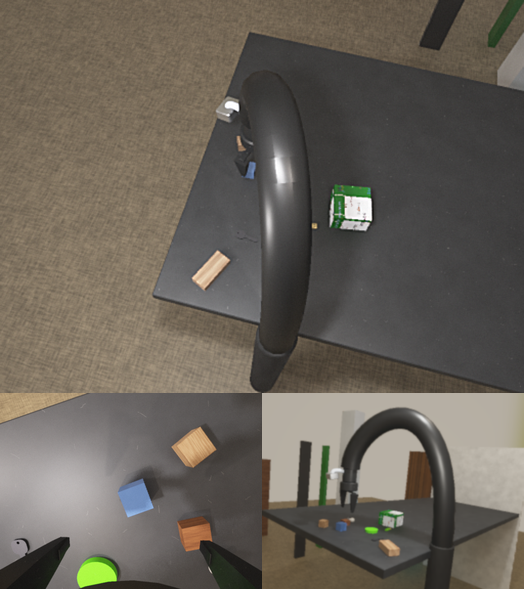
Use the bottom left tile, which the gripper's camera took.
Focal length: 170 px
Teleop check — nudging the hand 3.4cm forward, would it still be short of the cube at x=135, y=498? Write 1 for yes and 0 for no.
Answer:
1
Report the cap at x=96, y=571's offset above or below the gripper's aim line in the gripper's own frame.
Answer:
8cm down
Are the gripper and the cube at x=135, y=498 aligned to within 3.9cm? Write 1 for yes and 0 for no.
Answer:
1
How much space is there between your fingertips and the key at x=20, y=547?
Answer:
About 18cm
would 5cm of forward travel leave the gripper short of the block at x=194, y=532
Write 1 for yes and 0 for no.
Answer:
1
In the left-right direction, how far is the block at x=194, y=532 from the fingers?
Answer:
7cm to the right
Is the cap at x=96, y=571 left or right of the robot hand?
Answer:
Left
